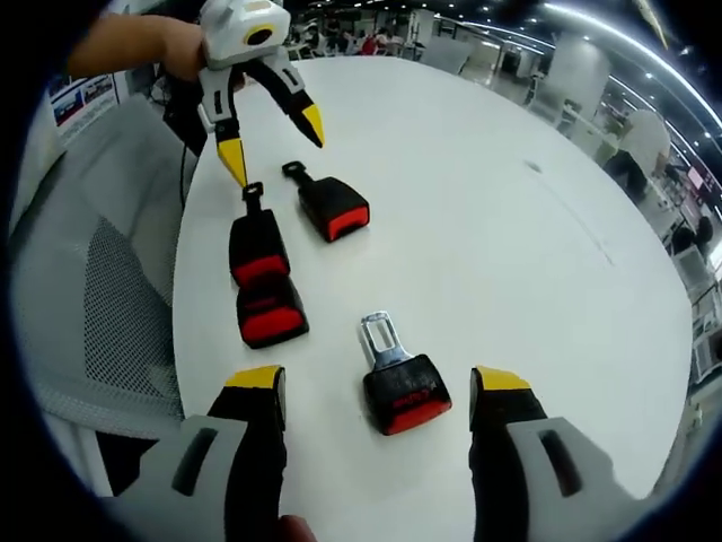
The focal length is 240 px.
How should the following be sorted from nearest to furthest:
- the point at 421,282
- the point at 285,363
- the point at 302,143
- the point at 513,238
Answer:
the point at 285,363 < the point at 421,282 < the point at 513,238 < the point at 302,143

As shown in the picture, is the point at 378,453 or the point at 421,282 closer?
the point at 378,453

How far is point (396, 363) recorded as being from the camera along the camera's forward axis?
158mm

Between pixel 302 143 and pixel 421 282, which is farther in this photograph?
pixel 302 143

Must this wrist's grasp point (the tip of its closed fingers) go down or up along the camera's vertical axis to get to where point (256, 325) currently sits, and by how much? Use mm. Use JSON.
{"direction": "up", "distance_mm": 23}

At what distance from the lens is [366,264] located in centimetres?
22.6

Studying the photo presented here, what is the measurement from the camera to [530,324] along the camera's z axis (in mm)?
198

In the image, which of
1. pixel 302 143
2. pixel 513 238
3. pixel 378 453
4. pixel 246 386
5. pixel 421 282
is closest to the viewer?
pixel 246 386

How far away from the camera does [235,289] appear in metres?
0.20

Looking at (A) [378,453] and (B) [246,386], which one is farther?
(A) [378,453]

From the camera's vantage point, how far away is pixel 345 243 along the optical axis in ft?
0.79

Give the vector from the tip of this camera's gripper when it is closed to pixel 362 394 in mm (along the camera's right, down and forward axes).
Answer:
(-8, 28, 33)

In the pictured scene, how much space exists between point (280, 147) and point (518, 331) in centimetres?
42.2

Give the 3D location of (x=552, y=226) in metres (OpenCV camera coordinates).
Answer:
(0.294, -0.072, 0.295)

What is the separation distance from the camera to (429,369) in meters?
0.15

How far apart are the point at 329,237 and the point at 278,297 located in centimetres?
8.4

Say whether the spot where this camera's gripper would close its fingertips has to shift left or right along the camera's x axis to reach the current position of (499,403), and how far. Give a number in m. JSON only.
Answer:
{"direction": "right", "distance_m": 0.044}

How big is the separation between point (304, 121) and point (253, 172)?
139mm

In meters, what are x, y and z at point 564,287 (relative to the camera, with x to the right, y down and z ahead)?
(0.252, 0.020, 0.230)

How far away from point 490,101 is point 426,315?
85.0cm

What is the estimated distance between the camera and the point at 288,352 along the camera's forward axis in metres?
0.17

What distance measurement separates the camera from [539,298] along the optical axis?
218mm

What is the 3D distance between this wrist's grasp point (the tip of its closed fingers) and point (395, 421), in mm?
34

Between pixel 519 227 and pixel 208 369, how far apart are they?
393mm

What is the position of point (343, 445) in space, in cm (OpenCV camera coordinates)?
(-1.7, 12.1, 13.5)

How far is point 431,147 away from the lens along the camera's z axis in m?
0.36
